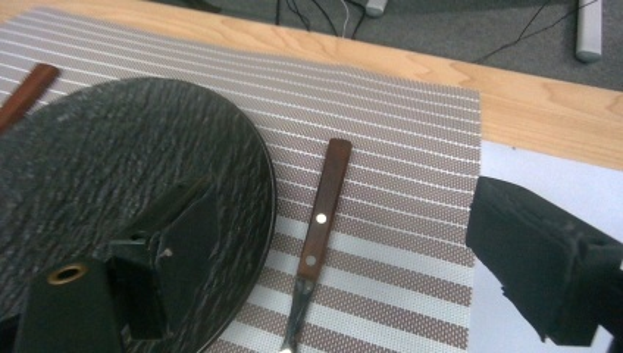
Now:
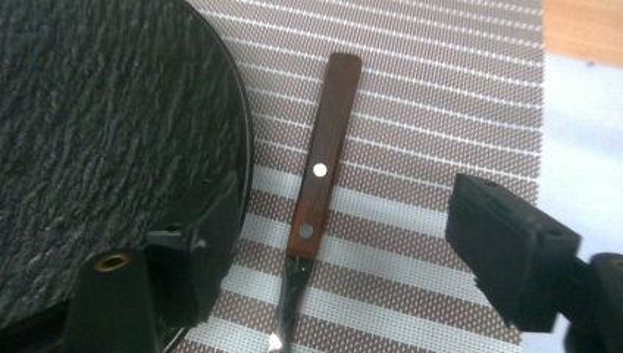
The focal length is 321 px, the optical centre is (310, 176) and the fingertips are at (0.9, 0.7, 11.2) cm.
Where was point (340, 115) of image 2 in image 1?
[336, 180]
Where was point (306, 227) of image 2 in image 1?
[311, 258]
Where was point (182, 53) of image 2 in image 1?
[230, 138]
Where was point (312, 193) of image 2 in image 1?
[315, 235]
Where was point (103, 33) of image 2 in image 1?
[176, 123]
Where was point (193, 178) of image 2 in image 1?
[234, 222]
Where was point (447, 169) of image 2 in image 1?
[414, 221]
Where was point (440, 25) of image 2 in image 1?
[407, 120]
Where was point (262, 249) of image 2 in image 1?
[279, 274]
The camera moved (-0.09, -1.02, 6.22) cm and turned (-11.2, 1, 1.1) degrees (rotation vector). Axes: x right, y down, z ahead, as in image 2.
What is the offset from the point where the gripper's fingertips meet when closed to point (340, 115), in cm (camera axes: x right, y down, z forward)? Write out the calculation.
Same point in image 1: (336, 180)
Lens distortion: small
Without the rotation = (336, 180) rotated by (11.2, -1, -1.1) degrees = (330, 116)
Shift in x = 330 − 340 = -10 px
Pixels from centre = 330 − 310 = 20 px
Depth = (focal length × move right − pixels from centre × move ahead) / shift = (321 × (-0.09) − 20 × 6.22) / (-10) = (-28.89 − 124.4) / (-10) = -153.29 / (-10) = 15.3 cm
Right of the camera = (x − centre x) × depth / focal length = (340 − 310) × 15.3 / 321 = 1.4 cm
Down from the camera = (y − centre y) × depth / focal length = (115 − 176) × 15.3 / 321 = -2.9 cm
From the fingertips = (right, down, depth) − fingertips = (1.4, -2.9, 15.3) − (0.9, 0.7, 11.2) = (0.5, -3.6, 4.1) cm
Is that point where the fingertips would close? no
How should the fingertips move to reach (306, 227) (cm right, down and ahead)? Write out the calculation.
Same point in image 1: (311, 258)
Lens distortion: small
Without the rotation = (311, 258) rotated by (11.2, -1, -1.1) degrees = (306, 194)
Shift in y = 194 − 227 = -33 px
Pixels from centre = 194 − 176 = 18 px
Depth = (focal length × move down − pixels from centre × move ahead) / shift = (321 × (-1.02) − 18 × 6.22) / (-33) = (-327.42 − 111.96) / (-33) = -439.38 / (-33) = 13.3 cm
Right of the camera = (x − centre x) × depth / focal length = (306 − 310) × 13.3 / 321 = -0.2 cm
Down from the camera = (y − centre y) × depth / focal length = (227 − 176) × 13.3 / 321 = 2.1 cm
From the fingertips = (right, down, depth) − fingertips = (-0.2, 2.1, 13.3) − (0.9, 0.7, 11.2) = (-1.1, 1.4, 2.1) cm
Is that point where the fingertips would close? no
